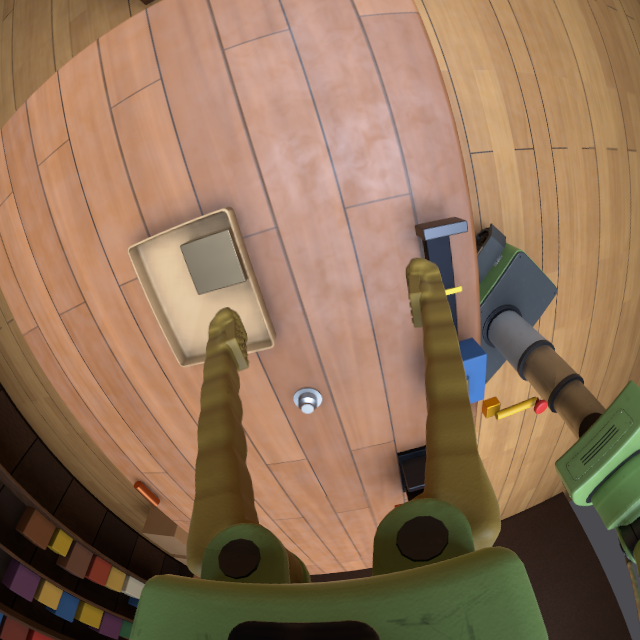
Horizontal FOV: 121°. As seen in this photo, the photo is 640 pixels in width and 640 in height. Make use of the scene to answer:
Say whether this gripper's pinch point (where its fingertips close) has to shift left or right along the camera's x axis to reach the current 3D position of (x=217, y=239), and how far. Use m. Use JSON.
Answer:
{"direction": "left", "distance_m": 0.125}

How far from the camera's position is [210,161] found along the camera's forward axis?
1.095 feet

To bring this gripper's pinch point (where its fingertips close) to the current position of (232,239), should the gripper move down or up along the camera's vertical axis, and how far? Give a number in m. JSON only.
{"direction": "up", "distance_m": 0.085}

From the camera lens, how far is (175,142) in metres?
0.318

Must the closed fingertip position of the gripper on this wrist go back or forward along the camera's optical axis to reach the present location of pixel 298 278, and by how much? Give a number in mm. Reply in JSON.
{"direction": "forward", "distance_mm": 234}

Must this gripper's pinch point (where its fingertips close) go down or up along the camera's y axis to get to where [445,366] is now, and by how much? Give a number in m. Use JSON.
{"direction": "down", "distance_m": 0.024}

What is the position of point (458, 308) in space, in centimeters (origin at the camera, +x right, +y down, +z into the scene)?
(21.2, -1.8, 43.1)

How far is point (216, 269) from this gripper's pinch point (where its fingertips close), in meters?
0.232

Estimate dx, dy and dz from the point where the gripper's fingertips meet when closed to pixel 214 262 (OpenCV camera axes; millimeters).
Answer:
(-132, -60, 181)

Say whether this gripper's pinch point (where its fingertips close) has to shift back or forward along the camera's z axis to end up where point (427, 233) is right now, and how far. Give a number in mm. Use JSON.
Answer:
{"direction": "forward", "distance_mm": 156}

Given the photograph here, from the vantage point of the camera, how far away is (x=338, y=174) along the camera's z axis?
34.7 cm

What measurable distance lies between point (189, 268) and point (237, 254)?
0.220 feet

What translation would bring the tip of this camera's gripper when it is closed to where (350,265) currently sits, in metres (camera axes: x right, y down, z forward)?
(0.039, -0.062, 0.227)

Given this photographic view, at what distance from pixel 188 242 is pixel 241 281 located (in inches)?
3.31

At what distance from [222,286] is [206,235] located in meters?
0.068

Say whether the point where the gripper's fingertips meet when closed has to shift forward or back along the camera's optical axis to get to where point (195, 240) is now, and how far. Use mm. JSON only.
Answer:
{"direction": "forward", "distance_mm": 168}

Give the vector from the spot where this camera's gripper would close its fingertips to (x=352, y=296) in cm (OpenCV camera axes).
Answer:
(4.4, -2.2, 24.7)

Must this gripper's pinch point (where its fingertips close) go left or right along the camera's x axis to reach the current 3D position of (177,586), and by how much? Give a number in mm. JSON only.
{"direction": "left", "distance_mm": 23}

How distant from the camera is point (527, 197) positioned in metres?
1.073

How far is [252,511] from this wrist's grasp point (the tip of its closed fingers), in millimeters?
124
